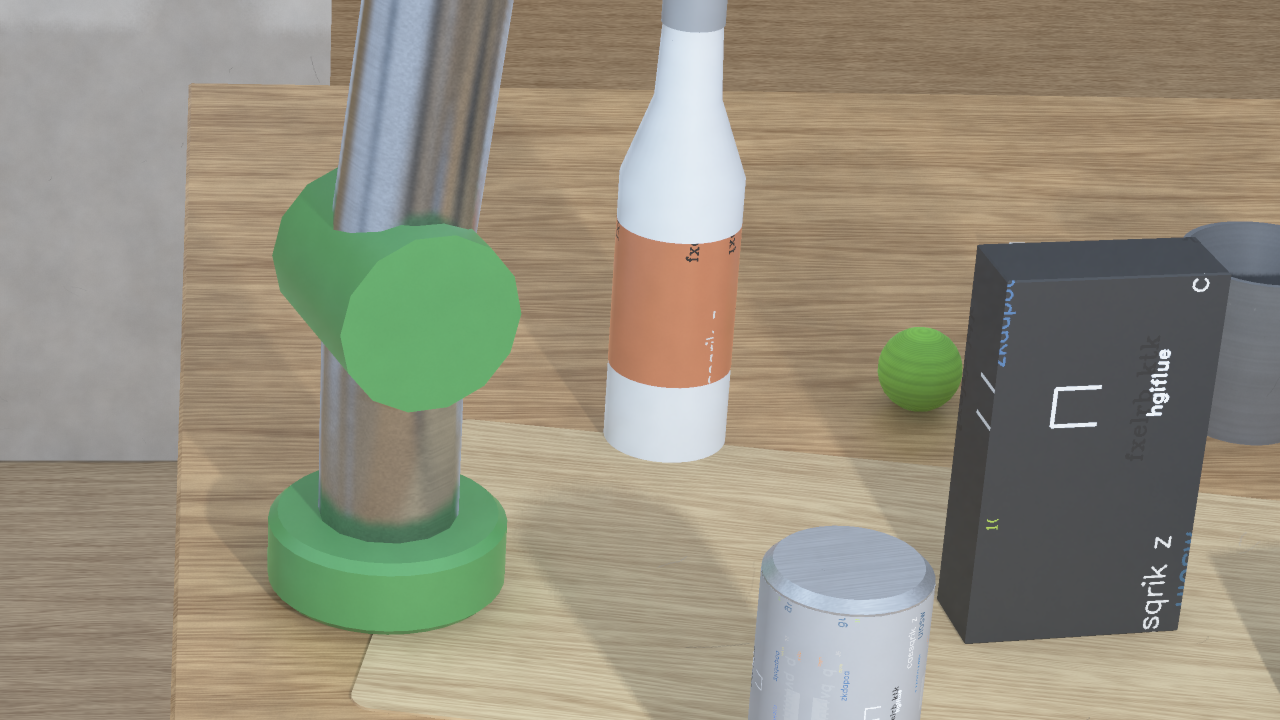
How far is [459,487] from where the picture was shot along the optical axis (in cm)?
137.9

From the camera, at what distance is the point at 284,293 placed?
4.459 feet

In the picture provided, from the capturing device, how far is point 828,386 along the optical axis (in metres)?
1.612

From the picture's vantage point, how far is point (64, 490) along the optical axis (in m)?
2.898

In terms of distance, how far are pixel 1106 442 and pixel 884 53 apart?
9.286 feet

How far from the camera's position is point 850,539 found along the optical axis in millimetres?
1203

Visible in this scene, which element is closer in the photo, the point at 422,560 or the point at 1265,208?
the point at 422,560

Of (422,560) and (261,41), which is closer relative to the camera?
(422,560)

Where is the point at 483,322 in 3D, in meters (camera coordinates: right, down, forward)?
(-0.065, -0.016, 1.313)

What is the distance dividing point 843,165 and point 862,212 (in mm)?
74

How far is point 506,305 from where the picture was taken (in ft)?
4.313

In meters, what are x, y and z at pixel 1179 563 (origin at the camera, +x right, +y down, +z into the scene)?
(0.238, 0.090, 1.384)

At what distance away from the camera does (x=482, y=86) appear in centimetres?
128.6

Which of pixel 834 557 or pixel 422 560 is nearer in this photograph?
pixel 834 557

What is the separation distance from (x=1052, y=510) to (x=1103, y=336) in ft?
0.273

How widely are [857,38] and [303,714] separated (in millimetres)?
2982

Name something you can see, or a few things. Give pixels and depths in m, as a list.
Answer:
- bottle (677, 253): 1.473 m

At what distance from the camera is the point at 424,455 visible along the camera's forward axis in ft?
4.410
